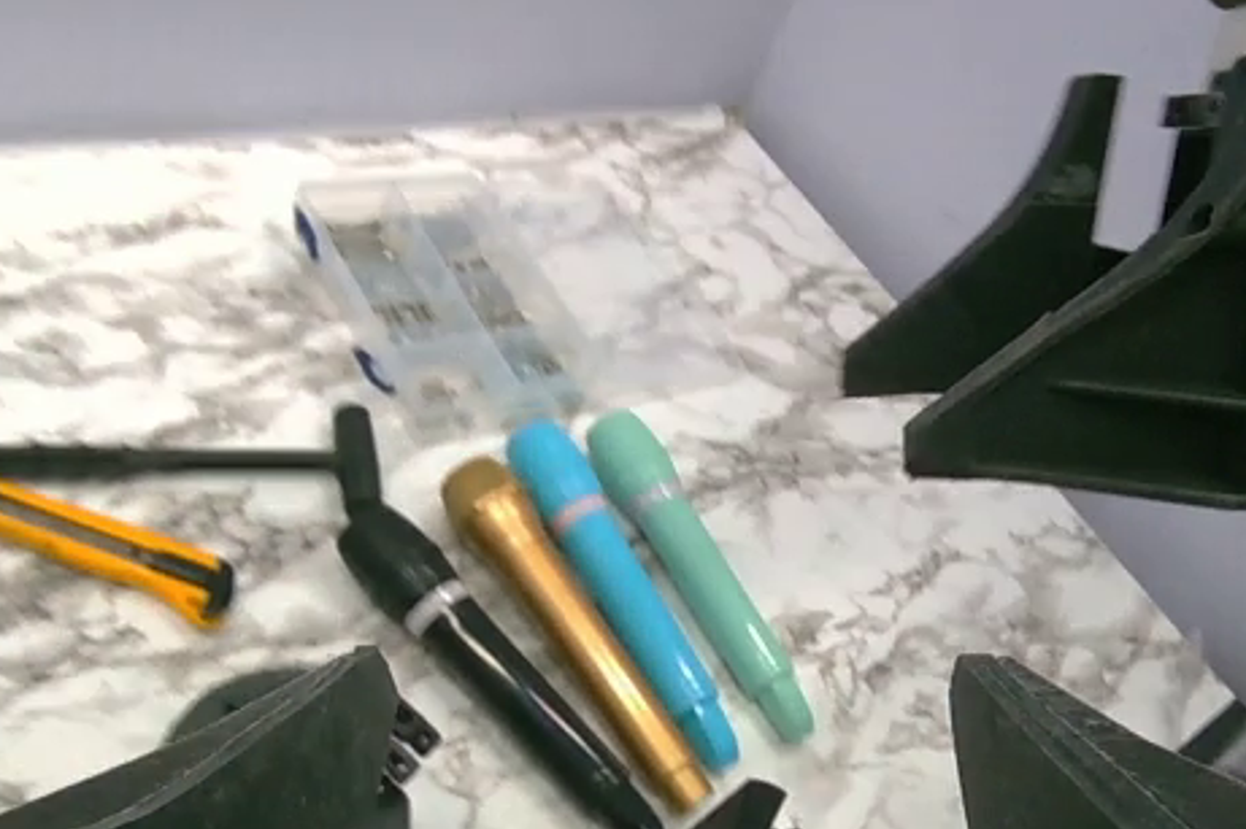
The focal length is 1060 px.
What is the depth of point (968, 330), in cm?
33.6
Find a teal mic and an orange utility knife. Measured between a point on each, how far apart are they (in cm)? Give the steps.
Teal mic: pixel (628, 457), depth ≈ 66.4 cm
Orange utility knife: pixel (82, 538), depth ≈ 51.7 cm
Gap across the image ≈ 26.1 cm
Depth gap = 66.4 - 51.7 = 14.7 cm
Distance = √(gap across the image² + depth gap²) = √(26.1² + 14.7²) = 30.0 cm
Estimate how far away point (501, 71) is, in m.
0.85
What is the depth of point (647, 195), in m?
0.90
